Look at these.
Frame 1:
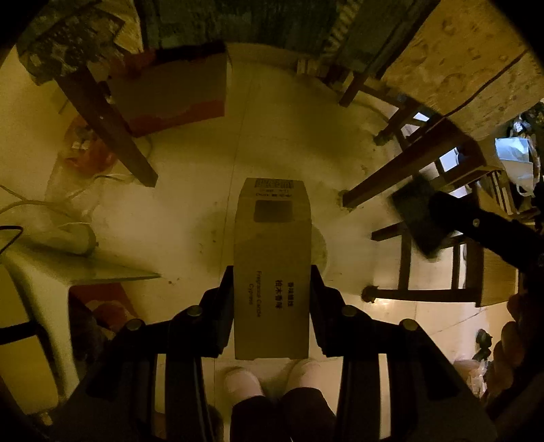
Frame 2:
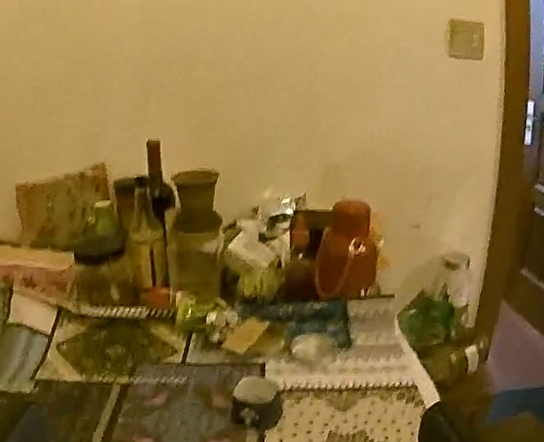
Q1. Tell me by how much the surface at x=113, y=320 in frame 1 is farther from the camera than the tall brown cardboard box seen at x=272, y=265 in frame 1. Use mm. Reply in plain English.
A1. 240 millimeters, approximately.

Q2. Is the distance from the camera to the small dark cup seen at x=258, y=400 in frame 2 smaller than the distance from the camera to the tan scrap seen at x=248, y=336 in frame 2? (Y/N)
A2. Y.

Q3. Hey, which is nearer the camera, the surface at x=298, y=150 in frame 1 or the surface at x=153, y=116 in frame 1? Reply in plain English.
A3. The surface at x=153, y=116 in frame 1.

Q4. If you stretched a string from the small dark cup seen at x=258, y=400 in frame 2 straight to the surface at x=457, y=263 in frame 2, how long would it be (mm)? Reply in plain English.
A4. The distance is about 692 millimeters.

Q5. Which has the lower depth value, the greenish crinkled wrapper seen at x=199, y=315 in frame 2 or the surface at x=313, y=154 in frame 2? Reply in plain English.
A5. The greenish crinkled wrapper seen at x=199, y=315 in frame 2, I think.

